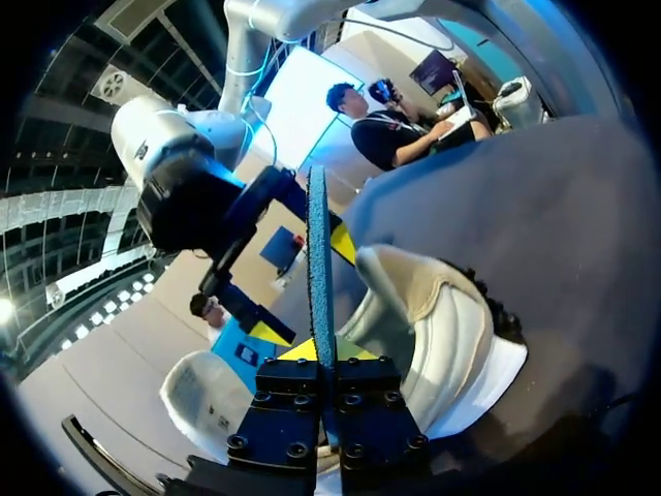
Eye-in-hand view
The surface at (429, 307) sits 3.0 inches from the camera.
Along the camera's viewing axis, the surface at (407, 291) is 3.2 inches out.
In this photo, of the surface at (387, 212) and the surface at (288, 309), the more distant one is the surface at (288, 309).
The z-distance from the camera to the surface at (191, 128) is 6.5 inches.
